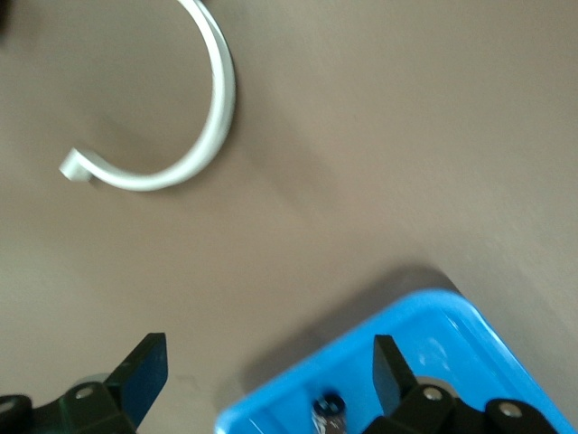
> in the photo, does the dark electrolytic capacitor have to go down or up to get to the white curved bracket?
up
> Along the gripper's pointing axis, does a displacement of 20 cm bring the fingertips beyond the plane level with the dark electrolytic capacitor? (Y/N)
Y
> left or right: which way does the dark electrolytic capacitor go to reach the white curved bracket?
left
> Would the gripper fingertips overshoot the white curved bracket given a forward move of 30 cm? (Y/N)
Y
